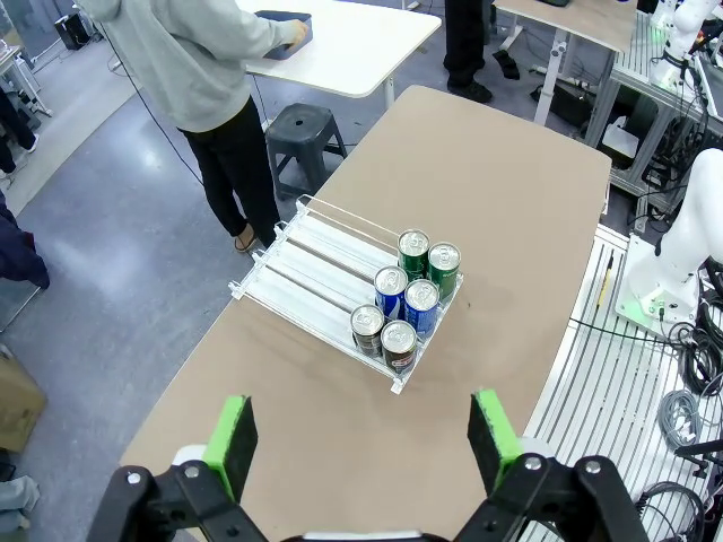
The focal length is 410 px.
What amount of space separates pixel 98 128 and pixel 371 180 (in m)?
2.96

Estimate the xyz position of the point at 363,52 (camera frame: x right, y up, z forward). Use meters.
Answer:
(0.000, 0.719, 1.191)

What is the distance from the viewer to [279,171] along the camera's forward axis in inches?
78.29

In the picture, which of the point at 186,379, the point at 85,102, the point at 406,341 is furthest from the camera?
the point at 85,102

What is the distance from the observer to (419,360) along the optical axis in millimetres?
694

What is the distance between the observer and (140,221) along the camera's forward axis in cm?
209.7

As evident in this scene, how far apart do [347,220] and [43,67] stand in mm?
5819

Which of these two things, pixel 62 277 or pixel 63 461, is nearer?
pixel 63 461

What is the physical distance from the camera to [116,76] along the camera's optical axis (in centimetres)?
306.5

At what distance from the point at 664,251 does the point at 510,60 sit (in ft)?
7.42

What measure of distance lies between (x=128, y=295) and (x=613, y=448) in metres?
2.12

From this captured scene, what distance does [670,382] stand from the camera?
0.73 m

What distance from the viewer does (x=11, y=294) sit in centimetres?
192.8

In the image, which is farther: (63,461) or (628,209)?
(628,209)

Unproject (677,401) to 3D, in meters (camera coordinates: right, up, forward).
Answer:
(0.720, -0.294, 0.699)

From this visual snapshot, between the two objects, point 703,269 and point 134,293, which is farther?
point 134,293

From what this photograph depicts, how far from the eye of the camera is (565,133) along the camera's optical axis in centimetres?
217.3

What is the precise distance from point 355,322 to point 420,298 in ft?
0.34

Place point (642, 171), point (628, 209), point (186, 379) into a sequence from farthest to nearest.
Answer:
point (628, 209)
point (642, 171)
point (186, 379)

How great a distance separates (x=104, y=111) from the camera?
278.5 cm

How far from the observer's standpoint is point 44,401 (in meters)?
1.56

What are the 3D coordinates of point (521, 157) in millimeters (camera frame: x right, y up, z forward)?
(382, 280, 906)

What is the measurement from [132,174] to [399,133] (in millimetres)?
2103
